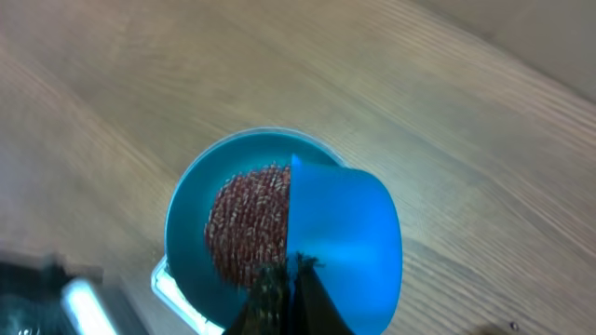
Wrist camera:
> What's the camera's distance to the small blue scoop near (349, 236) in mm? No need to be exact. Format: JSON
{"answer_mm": 99}
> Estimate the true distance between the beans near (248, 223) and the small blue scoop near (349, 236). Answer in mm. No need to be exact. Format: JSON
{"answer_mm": 204}
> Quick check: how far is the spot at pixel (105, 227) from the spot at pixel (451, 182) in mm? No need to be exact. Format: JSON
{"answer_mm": 406}
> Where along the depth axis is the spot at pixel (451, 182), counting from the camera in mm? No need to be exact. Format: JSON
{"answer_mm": 346}
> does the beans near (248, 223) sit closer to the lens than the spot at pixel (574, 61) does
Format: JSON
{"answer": true}
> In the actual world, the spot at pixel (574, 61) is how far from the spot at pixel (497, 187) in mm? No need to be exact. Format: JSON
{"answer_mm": 166}
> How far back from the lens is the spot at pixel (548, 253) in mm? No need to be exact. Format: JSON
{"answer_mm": 326}
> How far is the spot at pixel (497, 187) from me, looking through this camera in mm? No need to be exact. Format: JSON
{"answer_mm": 343}
